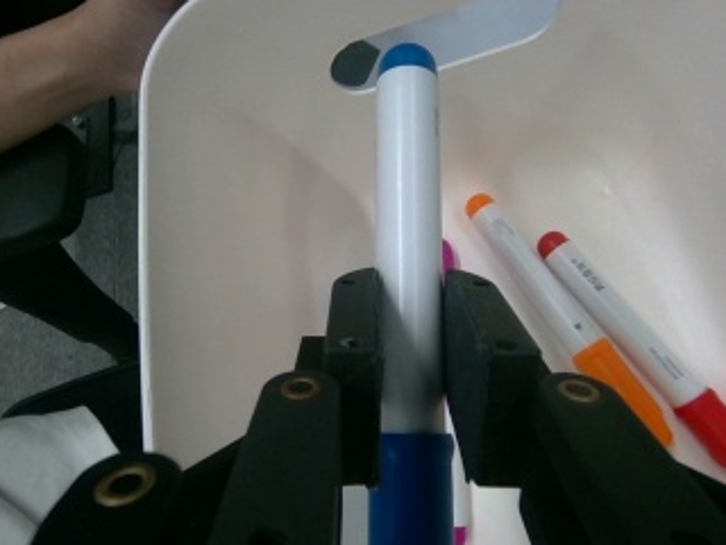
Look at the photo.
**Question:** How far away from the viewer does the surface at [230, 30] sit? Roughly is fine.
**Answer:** Around 0.15 meters.

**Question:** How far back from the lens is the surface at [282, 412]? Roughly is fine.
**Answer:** Around 0.06 meters.

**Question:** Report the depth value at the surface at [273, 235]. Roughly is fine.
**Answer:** Around 0.19 meters.

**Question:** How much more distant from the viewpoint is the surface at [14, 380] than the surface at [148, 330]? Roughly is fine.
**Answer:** Around 0.94 meters.

